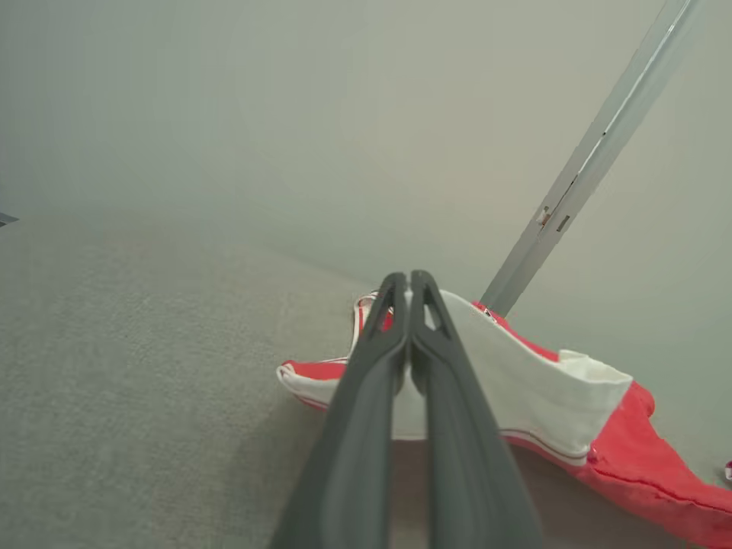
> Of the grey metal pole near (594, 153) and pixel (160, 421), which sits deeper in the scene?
grey metal pole near (594, 153)
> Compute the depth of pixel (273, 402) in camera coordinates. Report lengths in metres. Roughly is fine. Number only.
0.26
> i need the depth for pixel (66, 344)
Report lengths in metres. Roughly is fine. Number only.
0.25
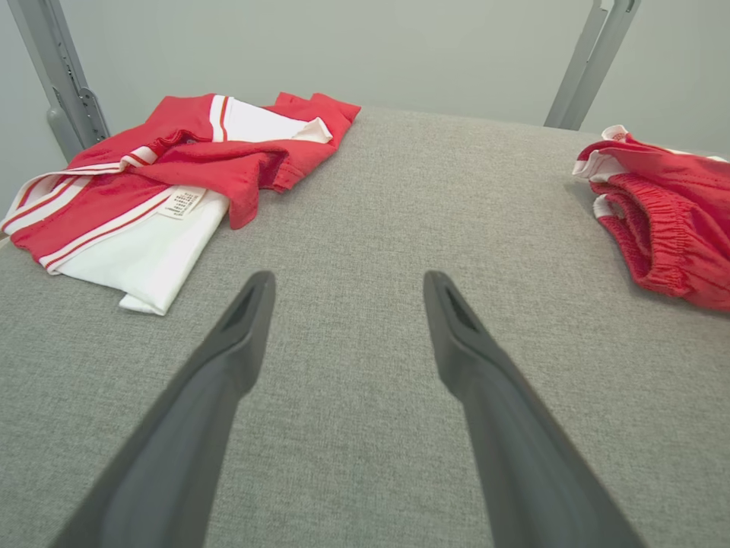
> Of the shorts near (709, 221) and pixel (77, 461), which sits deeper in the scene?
shorts near (709, 221)
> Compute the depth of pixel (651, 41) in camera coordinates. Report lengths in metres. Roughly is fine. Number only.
0.65
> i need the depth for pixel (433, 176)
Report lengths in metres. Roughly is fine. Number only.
0.33
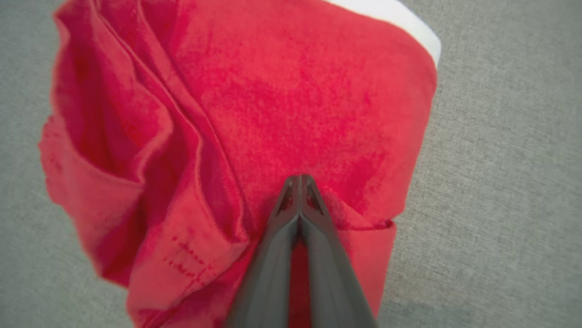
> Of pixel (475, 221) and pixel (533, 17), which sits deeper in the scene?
pixel (533, 17)
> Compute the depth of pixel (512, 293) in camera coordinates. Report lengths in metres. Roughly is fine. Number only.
0.11
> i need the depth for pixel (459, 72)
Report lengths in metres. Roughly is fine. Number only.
0.13
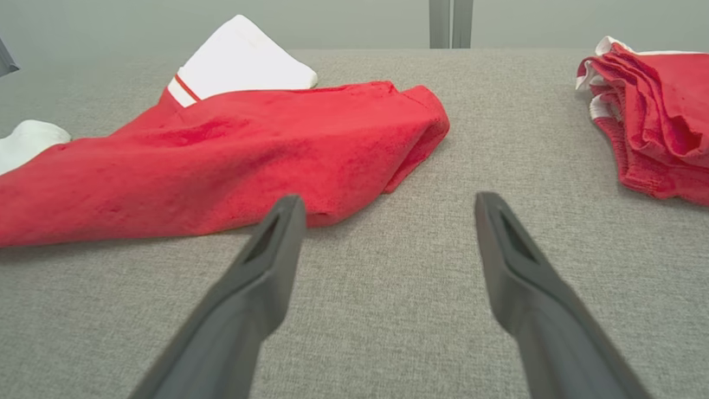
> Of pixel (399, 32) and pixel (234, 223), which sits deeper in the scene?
pixel (399, 32)
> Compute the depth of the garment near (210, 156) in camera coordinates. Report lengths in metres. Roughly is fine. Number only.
0.25
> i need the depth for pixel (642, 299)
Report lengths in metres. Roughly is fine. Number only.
0.20
